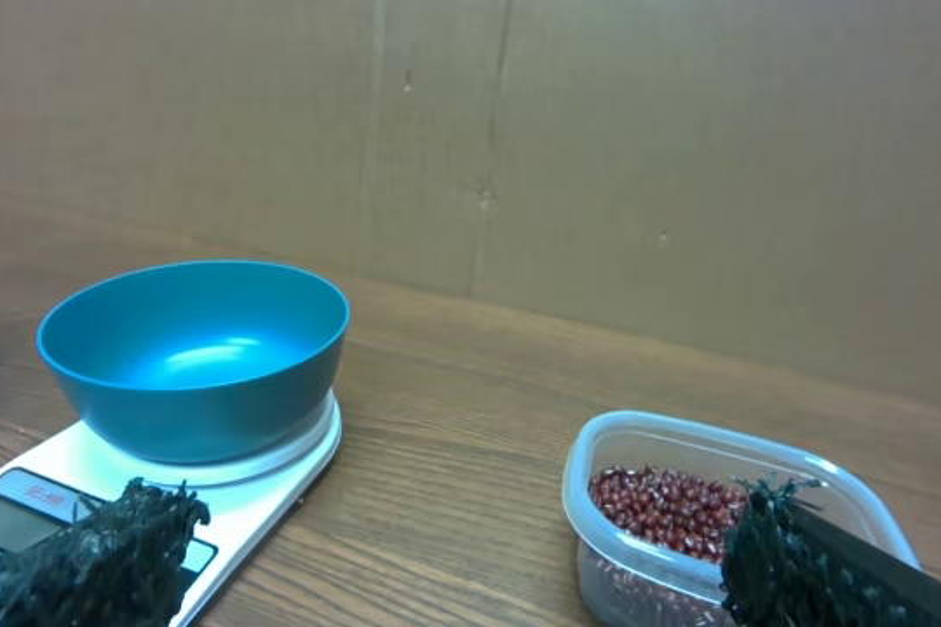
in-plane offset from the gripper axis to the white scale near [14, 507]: left by 9.3 in; down by 5.7 in
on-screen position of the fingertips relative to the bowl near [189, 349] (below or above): below
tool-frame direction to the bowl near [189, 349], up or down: down
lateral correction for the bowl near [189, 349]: left
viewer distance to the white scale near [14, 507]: 11.5 in
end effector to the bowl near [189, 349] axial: 10.8 in
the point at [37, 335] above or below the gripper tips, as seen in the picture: above
